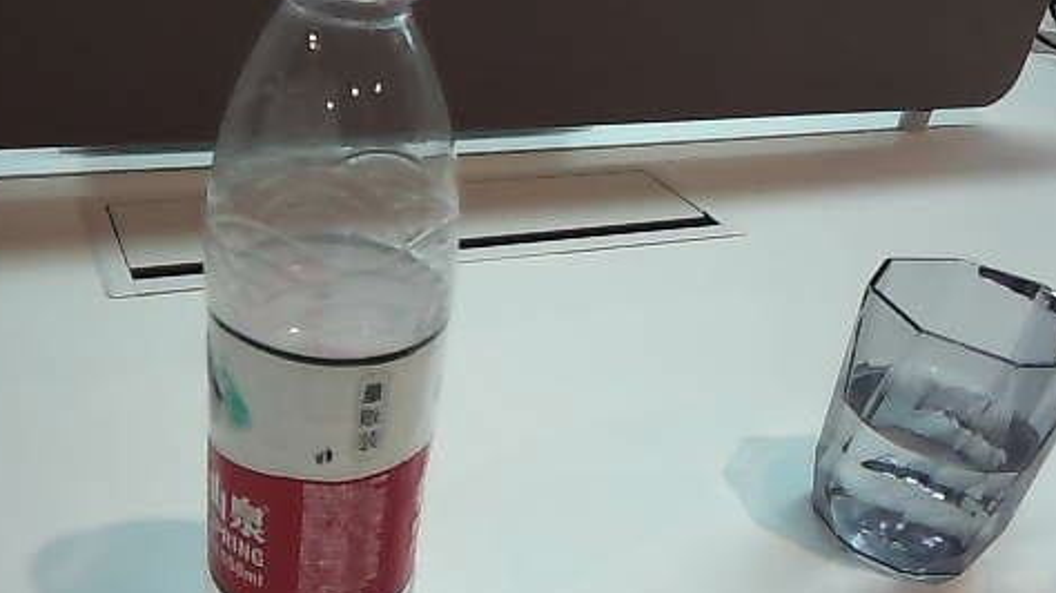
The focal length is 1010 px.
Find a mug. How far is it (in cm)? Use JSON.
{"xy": [947, 417], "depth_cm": 35.4}
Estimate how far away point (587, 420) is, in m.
0.457
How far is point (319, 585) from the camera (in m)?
0.276
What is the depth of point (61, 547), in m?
0.354
